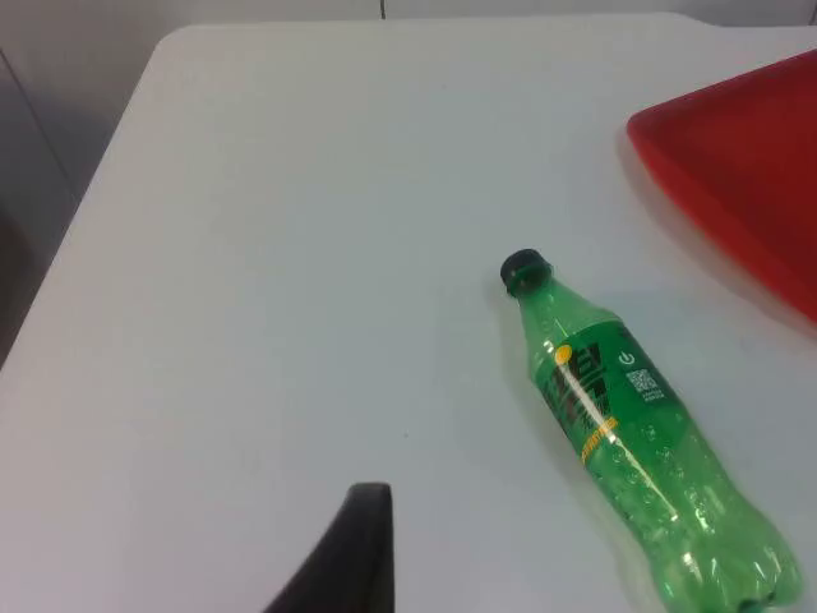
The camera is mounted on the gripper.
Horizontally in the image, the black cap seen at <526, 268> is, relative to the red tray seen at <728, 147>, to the left.
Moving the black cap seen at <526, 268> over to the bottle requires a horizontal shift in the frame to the right.
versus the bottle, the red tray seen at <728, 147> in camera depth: farther
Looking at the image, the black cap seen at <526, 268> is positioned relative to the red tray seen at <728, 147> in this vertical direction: down.
